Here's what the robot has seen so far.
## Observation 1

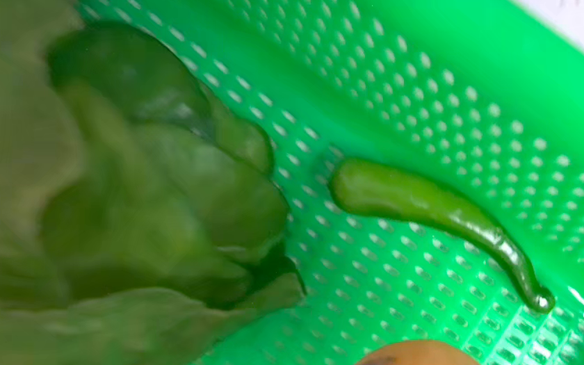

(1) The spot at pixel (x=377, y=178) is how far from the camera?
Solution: It's roughly 18.1 cm from the lens.
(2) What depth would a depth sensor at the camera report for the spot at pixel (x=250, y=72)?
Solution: It's roughly 21.2 cm from the lens.
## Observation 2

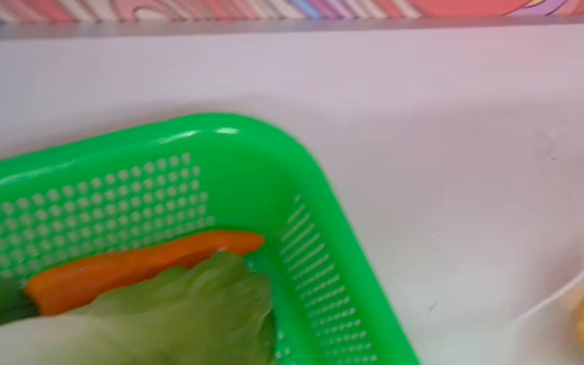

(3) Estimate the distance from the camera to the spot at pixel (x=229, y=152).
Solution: Roughly 33.4 cm.
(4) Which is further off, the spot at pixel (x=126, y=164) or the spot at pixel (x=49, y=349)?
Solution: The farther one is the spot at pixel (x=126, y=164).
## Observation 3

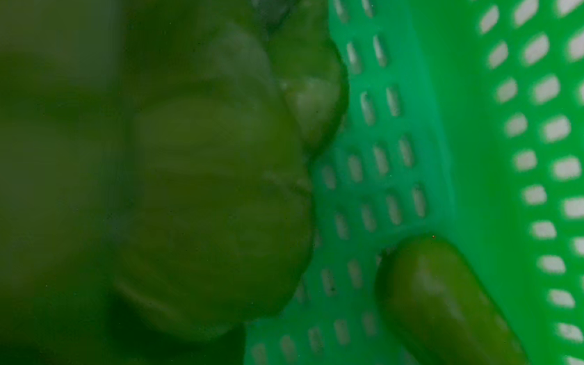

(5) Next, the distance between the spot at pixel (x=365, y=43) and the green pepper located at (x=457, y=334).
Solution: That's roughly 6.7 cm.
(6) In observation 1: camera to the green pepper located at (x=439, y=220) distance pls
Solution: 17.6 cm or so.
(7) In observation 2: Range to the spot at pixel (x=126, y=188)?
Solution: 33.7 cm, roughly.
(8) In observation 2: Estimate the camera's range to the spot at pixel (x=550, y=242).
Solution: 38.9 cm or so.
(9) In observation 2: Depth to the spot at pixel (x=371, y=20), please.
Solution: Maybe 55.3 cm.
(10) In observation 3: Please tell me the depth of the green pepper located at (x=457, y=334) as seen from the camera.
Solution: Close to 8.6 cm.
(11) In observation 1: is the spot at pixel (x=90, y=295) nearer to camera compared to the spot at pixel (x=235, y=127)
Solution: yes
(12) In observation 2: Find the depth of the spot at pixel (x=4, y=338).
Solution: I'd estimate 26.4 cm.
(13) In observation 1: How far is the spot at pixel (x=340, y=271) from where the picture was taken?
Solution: Roughly 20.1 cm.
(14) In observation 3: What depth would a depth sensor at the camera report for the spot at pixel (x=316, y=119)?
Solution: It's roughly 10.0 cm from the lens.
